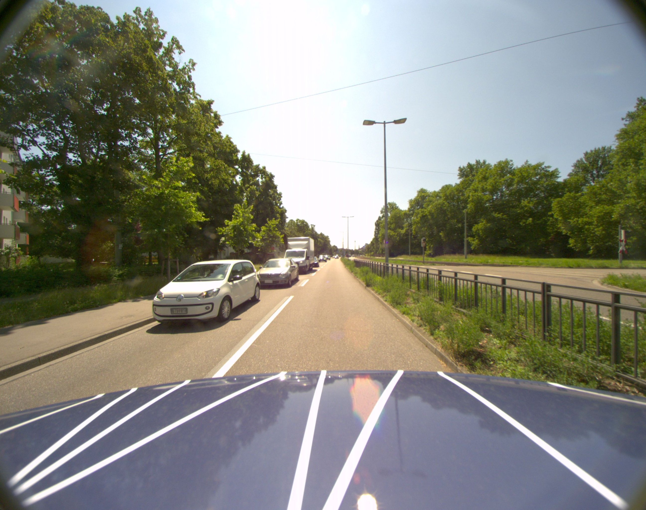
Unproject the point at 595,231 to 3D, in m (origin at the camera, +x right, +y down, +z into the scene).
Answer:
(46.22, -4.40, 38.63)

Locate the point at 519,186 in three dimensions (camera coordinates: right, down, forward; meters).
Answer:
(42.65, -15.51, 49.56)

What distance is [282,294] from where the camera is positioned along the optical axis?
9.72 metres

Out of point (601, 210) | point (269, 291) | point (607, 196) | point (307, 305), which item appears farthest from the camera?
point (607, 196)

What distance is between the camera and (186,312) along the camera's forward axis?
192 inches

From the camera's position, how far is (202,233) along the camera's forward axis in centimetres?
2299

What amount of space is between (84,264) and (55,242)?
4957 centimetres

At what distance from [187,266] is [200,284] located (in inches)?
558

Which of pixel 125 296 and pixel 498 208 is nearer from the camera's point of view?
pixel 125 296

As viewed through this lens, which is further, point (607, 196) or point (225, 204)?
point (607, 196)

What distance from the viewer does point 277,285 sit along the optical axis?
10.8 m

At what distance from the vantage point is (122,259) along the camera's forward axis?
15318mm

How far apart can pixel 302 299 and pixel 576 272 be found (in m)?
21.3

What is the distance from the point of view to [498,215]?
5022 cm

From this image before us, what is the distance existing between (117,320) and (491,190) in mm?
68008

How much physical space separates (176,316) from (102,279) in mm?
10433

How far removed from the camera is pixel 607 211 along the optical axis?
31.1 m

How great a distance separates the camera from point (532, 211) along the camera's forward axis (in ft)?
154

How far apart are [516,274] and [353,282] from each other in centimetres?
1235

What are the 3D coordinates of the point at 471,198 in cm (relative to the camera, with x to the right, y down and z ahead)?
(3580, -1434, 5533)

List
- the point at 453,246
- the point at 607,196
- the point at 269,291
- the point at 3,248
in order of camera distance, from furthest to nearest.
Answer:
the point at 453,246 > the point at 607,196 > the point at 3,248 > the point at 269,291

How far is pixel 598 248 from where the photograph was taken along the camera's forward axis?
4122 cm

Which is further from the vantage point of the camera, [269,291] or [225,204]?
[225,204]
